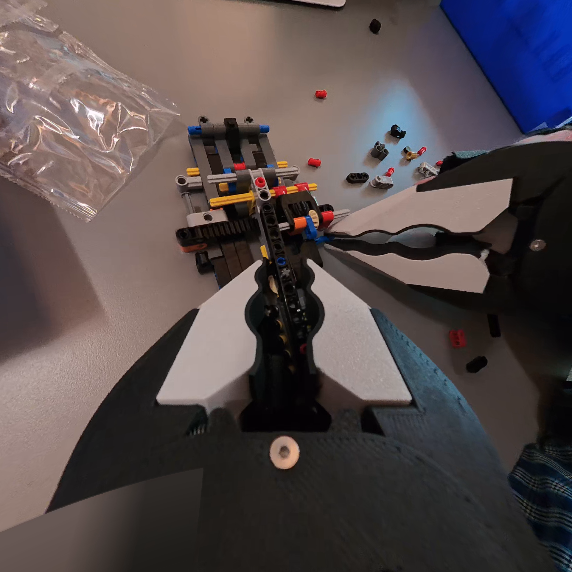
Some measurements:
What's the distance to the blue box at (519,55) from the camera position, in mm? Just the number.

352

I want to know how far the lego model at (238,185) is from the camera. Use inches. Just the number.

5.9

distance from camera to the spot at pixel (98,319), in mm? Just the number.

124

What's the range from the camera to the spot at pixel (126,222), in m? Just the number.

0.141

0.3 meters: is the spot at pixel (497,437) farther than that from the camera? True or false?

False.

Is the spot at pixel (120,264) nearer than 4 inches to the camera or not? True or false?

False.

